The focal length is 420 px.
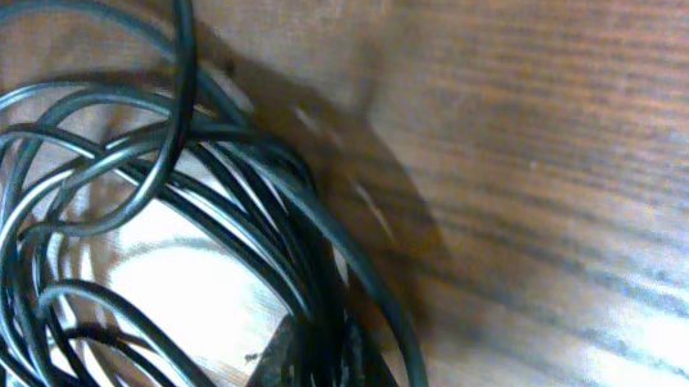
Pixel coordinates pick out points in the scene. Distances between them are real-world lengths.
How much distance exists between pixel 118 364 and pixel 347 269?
0.10 m

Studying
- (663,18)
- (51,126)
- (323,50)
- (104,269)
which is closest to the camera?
(663,18)

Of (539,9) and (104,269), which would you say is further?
(104,269)

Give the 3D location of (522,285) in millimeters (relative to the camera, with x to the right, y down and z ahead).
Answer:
(34, 18, 81)

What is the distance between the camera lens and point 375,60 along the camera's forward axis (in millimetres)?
81

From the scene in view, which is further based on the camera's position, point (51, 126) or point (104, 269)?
point (104, 269)

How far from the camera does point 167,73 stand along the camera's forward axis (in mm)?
101

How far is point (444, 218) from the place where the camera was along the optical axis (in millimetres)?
83

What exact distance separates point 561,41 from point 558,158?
0.064ft

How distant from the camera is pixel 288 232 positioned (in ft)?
0.30

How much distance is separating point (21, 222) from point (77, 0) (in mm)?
64

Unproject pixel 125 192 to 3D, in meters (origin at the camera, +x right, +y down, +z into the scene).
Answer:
(-0.063, 0.000, 0.117)

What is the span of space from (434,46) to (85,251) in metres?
0.12

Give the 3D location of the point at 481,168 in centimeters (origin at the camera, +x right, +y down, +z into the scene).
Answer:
(2.6, -0.5, 7.8)

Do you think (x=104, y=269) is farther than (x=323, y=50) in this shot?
Yes

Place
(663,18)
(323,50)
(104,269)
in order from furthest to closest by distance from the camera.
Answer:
(104,269)
(323,50)
(663,18)

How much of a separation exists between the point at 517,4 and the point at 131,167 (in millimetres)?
92

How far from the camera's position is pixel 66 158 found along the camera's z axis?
0.405ft

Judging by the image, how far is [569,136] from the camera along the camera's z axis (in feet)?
0.23

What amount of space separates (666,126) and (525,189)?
0.075 ft

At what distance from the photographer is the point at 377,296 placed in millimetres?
85

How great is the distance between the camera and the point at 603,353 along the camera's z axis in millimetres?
78

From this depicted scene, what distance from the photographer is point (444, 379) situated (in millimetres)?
92
